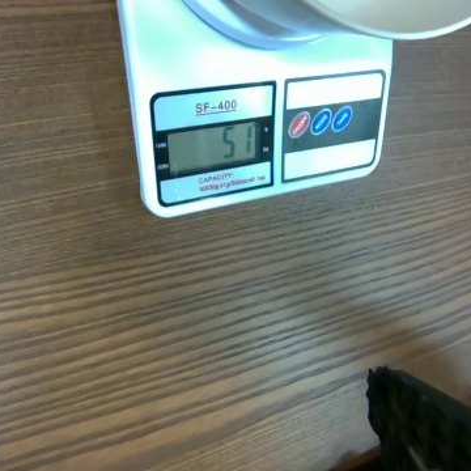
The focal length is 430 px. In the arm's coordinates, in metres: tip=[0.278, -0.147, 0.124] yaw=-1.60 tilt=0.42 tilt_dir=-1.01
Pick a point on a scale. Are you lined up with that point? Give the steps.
Scale: pixel (258, 97)
Where the gripper would land: (87, 243)
Gap right in the picture ≈ 0.084 m
Gap up in the picture ≈ 0.074 m
Picture right, in the arm's axes = (cos(yaw), sin(yaw)) = (cos(-1.60), sin(-1.60)) = (-0.029, -1.000)
Picture up, in the arm's axes = (-sin(yaw), cos(yaw)) = (1.000, -0.029)
Move = gap right × picture right + gap up × picture up = 0.084 × (-0.029, -1.000) + 0.074 × (1.000, -0.029) = (0.072, -0.086) m
New position = tip + move = (0.278, -0.147) + (0.072, -0.086) = (0.350, -0.233) m
Length of the move = √(0.072² + (-0.086)²) = 0.112 m
Lined up (within 0.02 m)? 0.112 ≥ 0.02, so no
